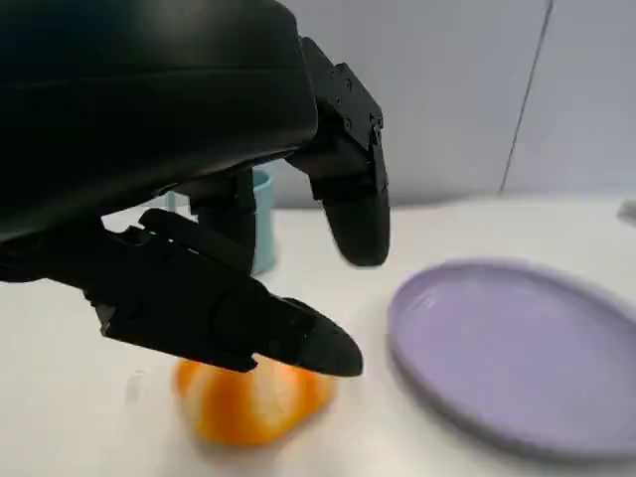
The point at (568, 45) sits 46.9 centimeters from the camera.
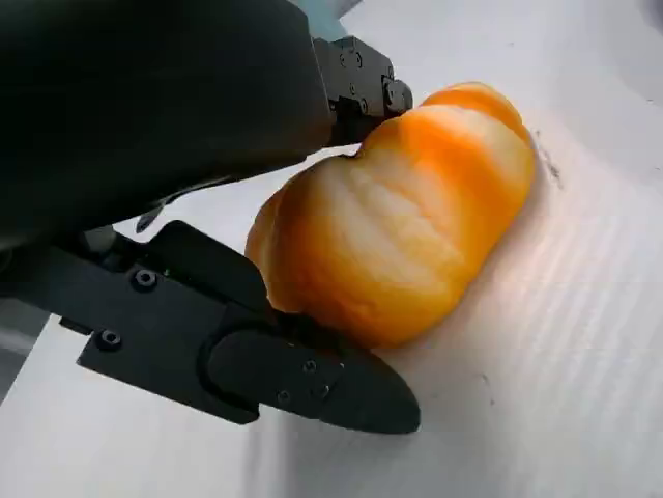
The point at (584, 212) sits 11.4 centimeters from the camera.
